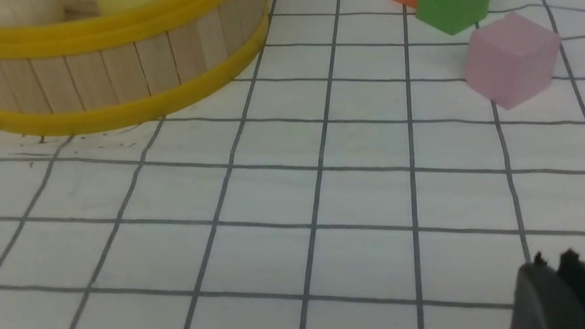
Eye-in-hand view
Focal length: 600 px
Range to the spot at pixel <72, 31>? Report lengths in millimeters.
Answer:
Looks like 310 mm.
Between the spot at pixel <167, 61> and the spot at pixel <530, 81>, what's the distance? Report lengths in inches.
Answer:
Around 8.1 in.
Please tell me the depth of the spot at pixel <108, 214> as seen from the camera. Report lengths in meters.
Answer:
I'd estimate 0.306 m.
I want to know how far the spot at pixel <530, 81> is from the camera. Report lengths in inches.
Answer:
About 13.2 in from the camera.
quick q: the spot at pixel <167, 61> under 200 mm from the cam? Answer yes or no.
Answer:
no
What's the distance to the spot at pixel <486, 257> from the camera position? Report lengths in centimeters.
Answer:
About 26.6 cm.
